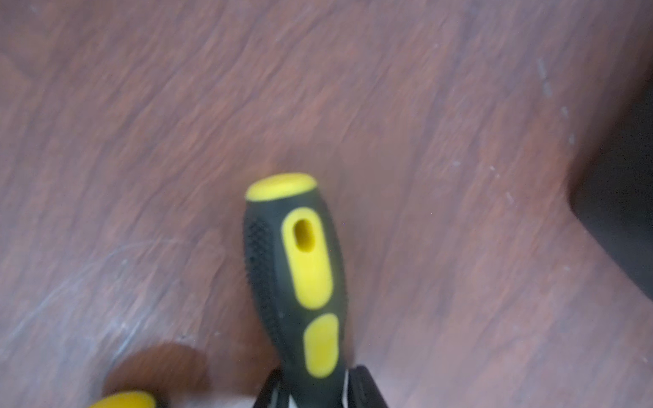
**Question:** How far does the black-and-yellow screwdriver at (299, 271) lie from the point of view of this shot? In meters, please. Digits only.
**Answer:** 0.07

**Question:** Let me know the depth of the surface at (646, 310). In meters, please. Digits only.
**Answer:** 0.13

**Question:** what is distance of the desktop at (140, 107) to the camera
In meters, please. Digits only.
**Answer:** 0.08

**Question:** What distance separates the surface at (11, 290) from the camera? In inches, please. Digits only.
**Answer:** 3

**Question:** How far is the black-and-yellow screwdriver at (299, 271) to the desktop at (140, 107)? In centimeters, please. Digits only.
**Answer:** 6

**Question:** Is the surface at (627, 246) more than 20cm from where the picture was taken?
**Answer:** no

